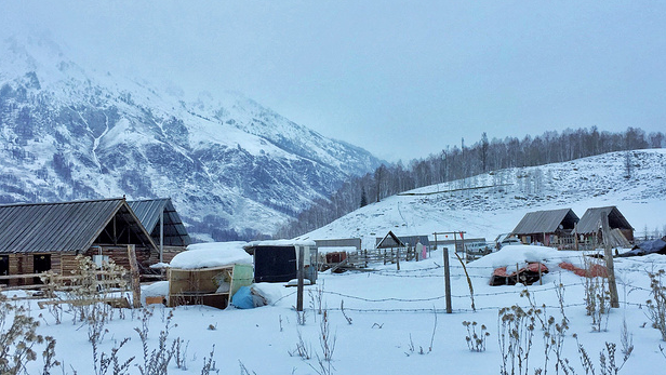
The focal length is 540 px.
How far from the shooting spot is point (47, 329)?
36.1 feet

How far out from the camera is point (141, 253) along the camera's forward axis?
110 ft

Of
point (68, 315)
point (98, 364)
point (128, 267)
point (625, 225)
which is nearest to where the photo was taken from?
point (98, 364)

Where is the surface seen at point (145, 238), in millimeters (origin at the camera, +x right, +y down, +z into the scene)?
(-11230, 3049, 32765)

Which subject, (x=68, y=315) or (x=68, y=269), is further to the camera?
(x=68, y=269)

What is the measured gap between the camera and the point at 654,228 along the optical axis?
223 feet

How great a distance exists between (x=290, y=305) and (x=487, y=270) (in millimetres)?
9753

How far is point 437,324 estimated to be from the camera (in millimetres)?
11029

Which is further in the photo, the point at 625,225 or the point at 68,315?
the point at 625,225

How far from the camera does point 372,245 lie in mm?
77808

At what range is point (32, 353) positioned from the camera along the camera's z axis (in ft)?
20.0

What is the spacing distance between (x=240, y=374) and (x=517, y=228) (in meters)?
52.8

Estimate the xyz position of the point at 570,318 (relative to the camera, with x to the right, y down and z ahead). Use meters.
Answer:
(4.82, 2.66, 10.85)

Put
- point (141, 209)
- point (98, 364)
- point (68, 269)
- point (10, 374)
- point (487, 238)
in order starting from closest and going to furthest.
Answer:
point (10, 374)
point (98, 364)
point (68, 269)
point (141, 209)
point (487, 238)

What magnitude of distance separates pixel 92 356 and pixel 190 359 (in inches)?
61.6

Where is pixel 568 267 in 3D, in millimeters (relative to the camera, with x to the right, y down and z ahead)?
(8533, 2904, 19362)

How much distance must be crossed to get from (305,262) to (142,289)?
52.6 feet

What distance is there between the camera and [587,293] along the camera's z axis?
10.7 meters

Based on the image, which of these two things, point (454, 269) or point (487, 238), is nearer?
point (454, 269)

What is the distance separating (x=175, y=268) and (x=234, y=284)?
165cm

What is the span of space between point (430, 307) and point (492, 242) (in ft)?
157

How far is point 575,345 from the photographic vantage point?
27.9 ft

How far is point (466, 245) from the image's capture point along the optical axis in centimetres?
5034
